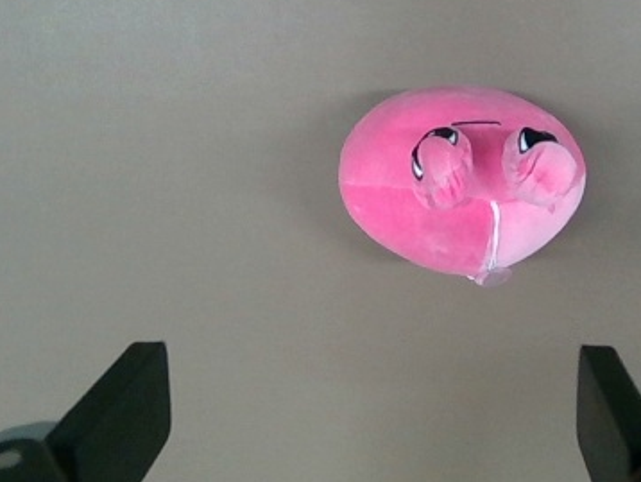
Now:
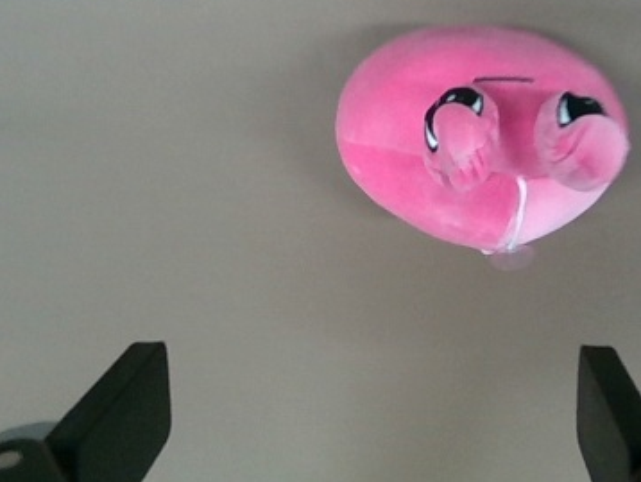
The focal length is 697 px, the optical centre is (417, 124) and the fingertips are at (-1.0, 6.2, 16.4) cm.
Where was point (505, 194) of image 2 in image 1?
[482, 217]
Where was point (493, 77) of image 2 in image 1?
[467, 121]
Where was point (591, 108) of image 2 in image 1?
[546, 138]
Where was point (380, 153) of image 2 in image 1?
[376, 191]
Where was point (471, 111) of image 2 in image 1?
[448, 142]
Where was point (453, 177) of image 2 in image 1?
[436, 196]
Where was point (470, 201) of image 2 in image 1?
[453, 226]
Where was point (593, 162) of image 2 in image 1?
[548, 178]
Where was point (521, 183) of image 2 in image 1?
[495, 207]
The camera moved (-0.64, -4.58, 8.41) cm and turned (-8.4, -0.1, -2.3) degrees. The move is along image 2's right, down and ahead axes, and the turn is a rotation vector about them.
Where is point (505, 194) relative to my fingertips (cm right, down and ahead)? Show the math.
Match in image 1: (482, 217)
Lens distortion: small
With the camera's turn undone = (482, 217) rotated by (8.4, 0.1, 2.3) degrees = (481, 117)
Disparity in y = 117 - 194 = -77 px
Pixels from centre = 117 - 124 = -7 px
Depth = (focal length * move down - pixels from centre * move ahead) / disparity = (697 * (-4.58) - (-7) * 8.41) / (-77) = (-3192.26 - (-58.87)) / (-77) = -3133.39 / (-77) = 40.7 cm
Right of the camera = (x - centre x) * depth / focal length = (505 - 417) * 40.7 / 697 = 5.1 cm
Down from the camera = (y - centre y) * depth / focal length = (194 - 124) * 40.7 / 697 = 4.1 cm
Offset = (right, down, depth) - fingertips = (5.1, 4.1, 40.7) - (-1.0, 6.2, 16.4) = (6.1, -2.1, 24.3) cm
Between the fingers? no
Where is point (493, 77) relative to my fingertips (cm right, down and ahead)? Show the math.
Match in image 1: (467, 121)
Lens distortion: small
With the camera's turn undone = (467, 121) rotated by (8.4, 0.1, 2.3) degrees = (471, 20)
Disparity in y = 20 - 77 = -57 px
Pixels from centre = 20 - 124 = -104 px
Depth = (focal length * move down - pixels from centre * move ahead) / disparity = (697 * (-4.58) - (-104) * 8.41) / (-57) = (-3192.26 - (-874.64)) / (-57) = -2317.62 / (-57) = 40.7 cm
Right of the camera = (x - centre x) * depth / focal length = (493 - 417) * 40.7 / 697 = 4.4 cm
Down from the camera = (y - centre y) * depth / focal length = (77 - 124) * 40.7 / 697 = -2.7 cm
Offset = (right, down, depth) - fingertips = (4.4, -2.7, 40.7) - (-1.0, 6.2, 16.4) = (5.4, -8.9, 24.3) cm
Between the fingers? no
